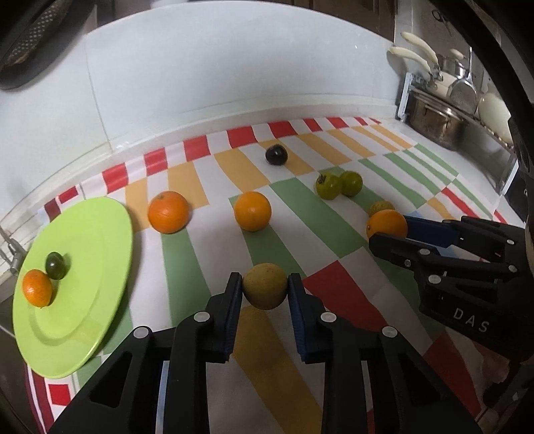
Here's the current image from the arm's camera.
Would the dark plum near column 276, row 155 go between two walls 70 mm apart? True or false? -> True.
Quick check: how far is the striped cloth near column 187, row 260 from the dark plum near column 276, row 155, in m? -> 0.164 m.
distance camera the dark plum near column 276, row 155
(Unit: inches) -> 9.6 in.
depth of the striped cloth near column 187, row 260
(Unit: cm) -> 16.1 cm.
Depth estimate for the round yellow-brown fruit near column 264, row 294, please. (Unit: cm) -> 10.8 cm.
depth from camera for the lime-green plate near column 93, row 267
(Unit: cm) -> 14.5 cm.
